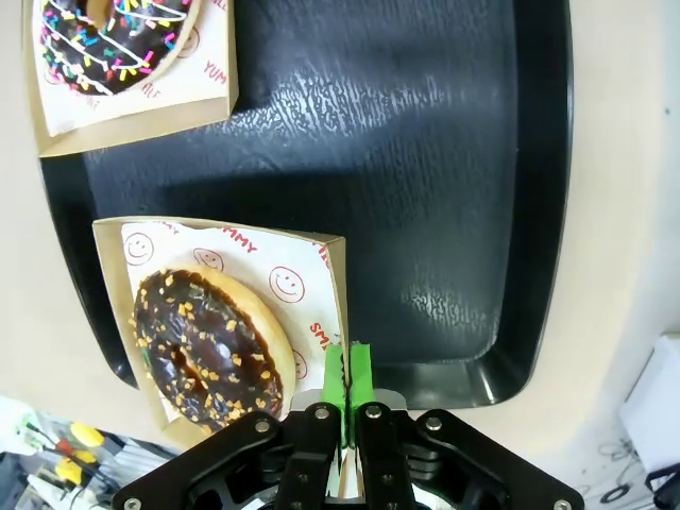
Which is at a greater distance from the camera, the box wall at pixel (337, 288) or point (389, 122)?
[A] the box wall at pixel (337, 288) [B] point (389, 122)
[B] point (389, 122)
